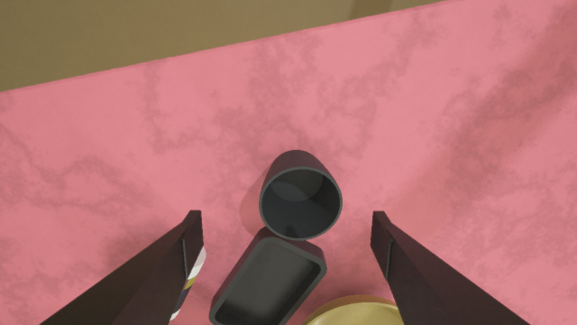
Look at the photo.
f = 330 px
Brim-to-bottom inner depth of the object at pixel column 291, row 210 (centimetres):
5.0
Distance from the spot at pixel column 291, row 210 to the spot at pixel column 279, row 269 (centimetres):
8.3
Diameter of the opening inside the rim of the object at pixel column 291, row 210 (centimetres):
6.1
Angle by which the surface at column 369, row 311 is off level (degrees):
1
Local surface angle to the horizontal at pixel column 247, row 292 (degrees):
0
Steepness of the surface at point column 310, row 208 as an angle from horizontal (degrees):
81
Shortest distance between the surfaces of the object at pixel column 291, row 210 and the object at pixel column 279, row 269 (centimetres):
2.9
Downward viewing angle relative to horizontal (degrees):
67
